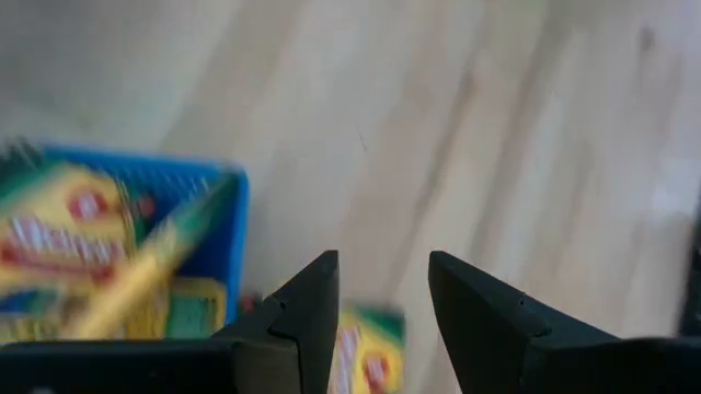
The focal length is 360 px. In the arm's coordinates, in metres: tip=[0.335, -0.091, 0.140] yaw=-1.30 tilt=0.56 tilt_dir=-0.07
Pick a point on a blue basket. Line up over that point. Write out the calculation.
Blue basket: at (173, 178)
Going straight down, the gripper lands at: (327, 263)
Offset right in the image ≈ -0.091 m
Offset up in the image ≈ 0.046 m
Image right, in the arm's axes = (cos(yaw), sin(yaw)) = (cos(-1.30), sin(-1.30)) = (0.267, -0.964)
Image up, in the arm's axes = (-sin(yaw), cos(yaw)) = (0.964, 0.267)
Move = offset right × image right + offset up × image up = -0.091 × (0.267, -0.964) + 0.046 × (0.964, 0.267) = (0.020, 0.100) m
New position = tip + move = (0.335, -0.091) + (0.020, 0.100) = (0.355, 0.009) m
Distance to move = √(0.020² + 0.100²) = 0.102 m
Lined up already (within 0.02 m)? 0.102 ≥ 0.02, so no
